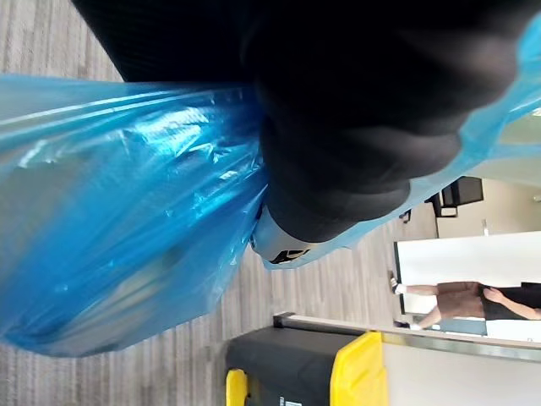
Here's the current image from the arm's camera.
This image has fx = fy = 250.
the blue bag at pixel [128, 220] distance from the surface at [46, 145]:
0.022 meters
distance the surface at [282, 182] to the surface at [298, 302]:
1.106 meters
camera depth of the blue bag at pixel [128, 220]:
0.063 meters
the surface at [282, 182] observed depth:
0.075 meters
